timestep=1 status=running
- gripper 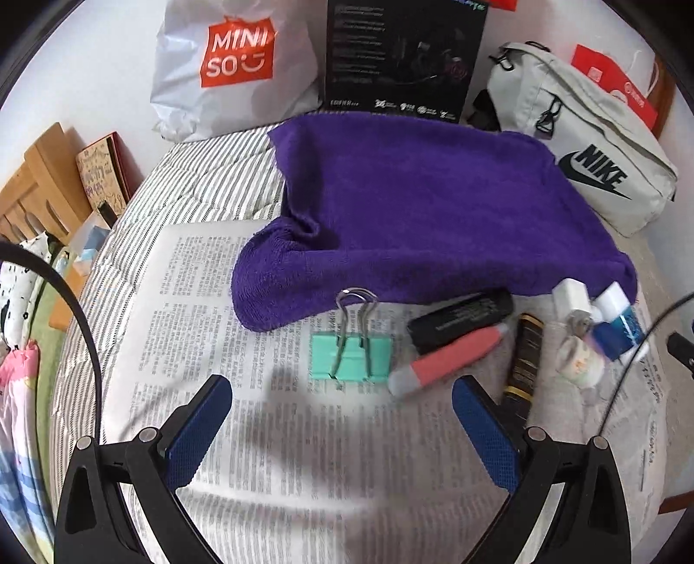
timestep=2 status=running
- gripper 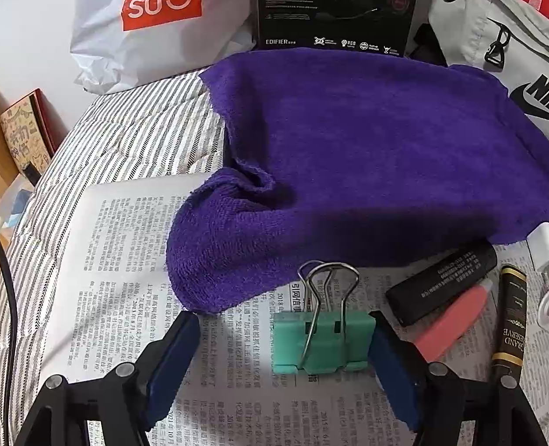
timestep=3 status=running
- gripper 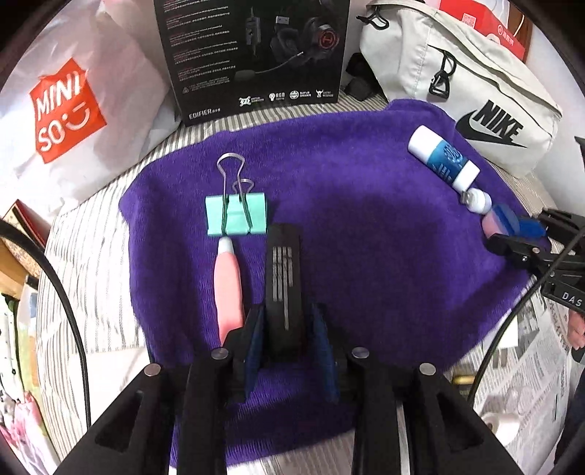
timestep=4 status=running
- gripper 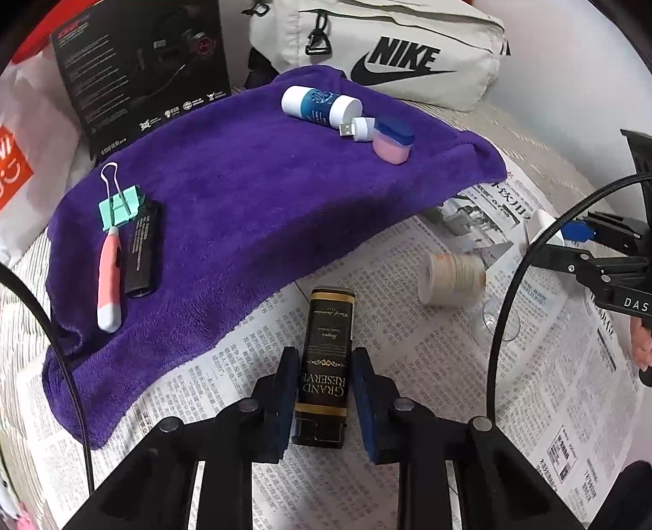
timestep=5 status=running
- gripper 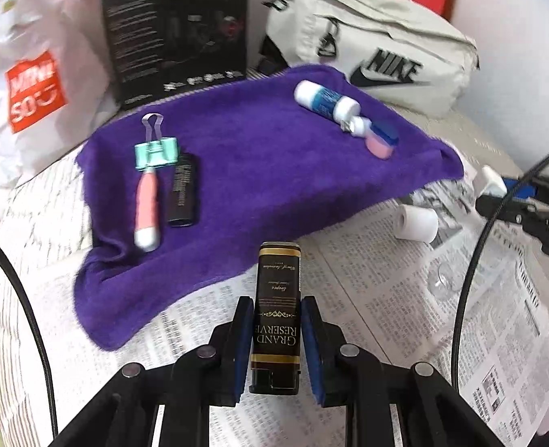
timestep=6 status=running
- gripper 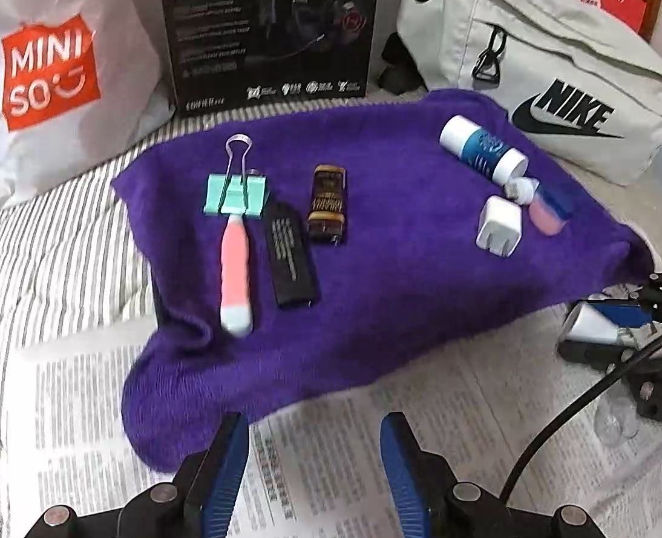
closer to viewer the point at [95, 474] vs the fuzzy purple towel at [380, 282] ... The point at [95, 474]
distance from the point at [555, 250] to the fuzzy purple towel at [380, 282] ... 15.2 centimeters
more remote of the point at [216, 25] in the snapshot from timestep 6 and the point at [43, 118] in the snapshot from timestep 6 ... The point at [216, 25] in the snapshot from timestep 6
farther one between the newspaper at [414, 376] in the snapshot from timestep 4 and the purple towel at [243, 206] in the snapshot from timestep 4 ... The purple towel
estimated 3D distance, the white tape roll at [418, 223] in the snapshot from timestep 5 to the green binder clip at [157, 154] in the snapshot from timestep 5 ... 24.2 centimeters
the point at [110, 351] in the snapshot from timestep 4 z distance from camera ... 8.5 centimeters
